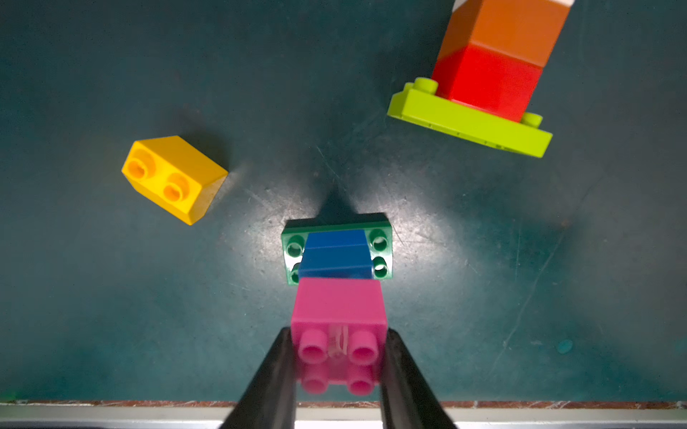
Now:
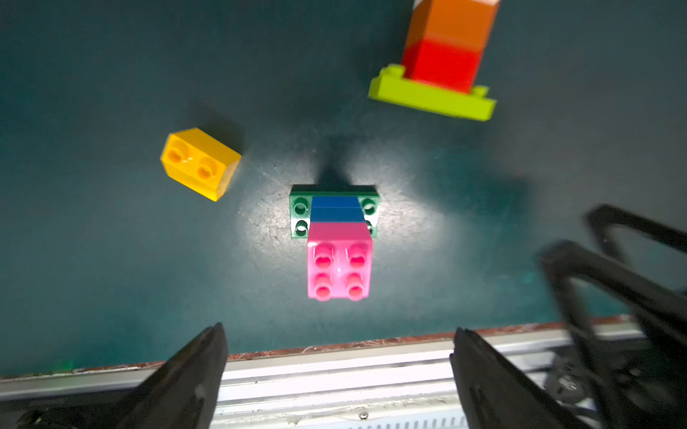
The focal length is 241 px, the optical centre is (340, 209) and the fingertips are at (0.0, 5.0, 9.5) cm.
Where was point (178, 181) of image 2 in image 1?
[148, 198]
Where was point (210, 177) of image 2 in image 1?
[180, 199]
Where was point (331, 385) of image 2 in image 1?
out of view
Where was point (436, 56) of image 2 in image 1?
[479, 72]
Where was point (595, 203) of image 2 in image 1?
[657, 266]
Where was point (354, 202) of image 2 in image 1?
[359, 238]
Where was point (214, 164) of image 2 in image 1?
[186, 183]
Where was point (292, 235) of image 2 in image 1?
[282, 271]
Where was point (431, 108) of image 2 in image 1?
[466, 134]
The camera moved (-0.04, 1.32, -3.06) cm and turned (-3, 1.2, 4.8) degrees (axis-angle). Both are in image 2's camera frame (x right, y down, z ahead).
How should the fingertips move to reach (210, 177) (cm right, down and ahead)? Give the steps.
In image 1: (180, 199)
Lens distortion: small
Without the rotation = (180, 199) rotated by (3, -1.2, -4.8) degrees = (171, 200)
Parallax in x = 171 − 210 = -39 px
Pixels from centre = 171 − 340 = -169 px
Depth = (focal length × move right − pixels from centre × move ahead) ÷ parallax = (241 × (-0.04) − (-169) × (-3.06)) ÷ (-39) = (-9.64 − 517.14) ÷ (-39) = -526.78 ÷ (-39) = 13.5 cm
Right of the camera ≈ -7.3 cm
Down from the camera ≈ -1.6 cm
Offset = (right, down, depth) − fingertips = (-7.3, -1.6, 13.5) − (0.0, 5.0, 9.5) = (-7.3, -6.6, 4.0) cm
Between the fingers? no
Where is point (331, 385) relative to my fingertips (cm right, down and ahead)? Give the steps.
In image 1: out of view, so can't triangulate
Depth by eye ≈ 24.4 cm
Right of the camera ≈ -0.9 cm
Down from the camera ≈ 16.8 cm
Offset = (right, down, depth) − fingertips = (-0.9, 16.8, 24.4) − (0.0, 5.0, 9.5) = (-0.9, 11.8, 14.9) cm
Between the fingers? no
